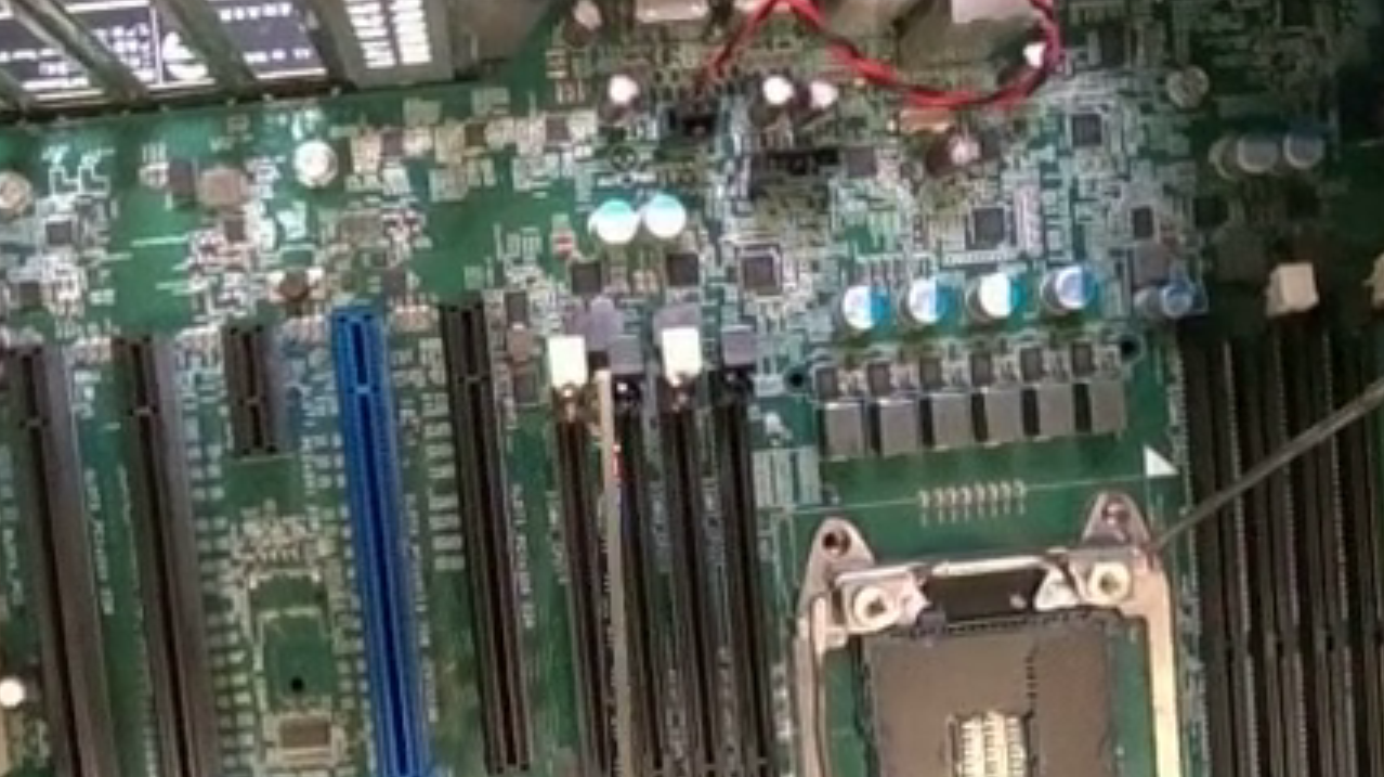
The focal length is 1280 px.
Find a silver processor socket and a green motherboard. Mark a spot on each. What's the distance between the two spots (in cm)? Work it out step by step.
Silver processor socket: pixel (995, 746), depth ≈ 25.6 cm
Green motherboard: pixel (303, 229), depth ≈ 24.9 cm
Offset across the image ≈ 17.1 cm
Depth offset = 25.6 − 24.9 = 0.7 cm
Straight-line distance = √(offset across the image² + depth offset²) = √(17.1² + 0.7²) = 17.1 cm
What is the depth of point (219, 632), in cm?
25.2
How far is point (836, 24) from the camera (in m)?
0.24
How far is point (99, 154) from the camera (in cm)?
24.7
